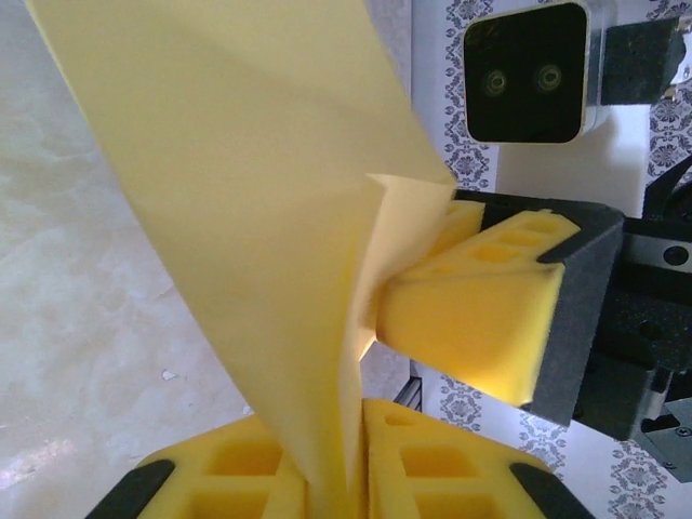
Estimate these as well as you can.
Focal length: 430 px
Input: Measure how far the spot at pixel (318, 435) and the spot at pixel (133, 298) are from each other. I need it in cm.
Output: 17.1 centimetres
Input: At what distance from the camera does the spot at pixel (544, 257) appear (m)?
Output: 0.095 metres
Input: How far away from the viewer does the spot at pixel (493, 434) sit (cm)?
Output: 71.6 centimetres
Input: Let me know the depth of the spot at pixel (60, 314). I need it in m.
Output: 0.179 metres
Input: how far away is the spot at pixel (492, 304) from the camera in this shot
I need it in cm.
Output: 9.1 centimetres
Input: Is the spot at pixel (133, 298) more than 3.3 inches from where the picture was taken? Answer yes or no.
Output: Yes
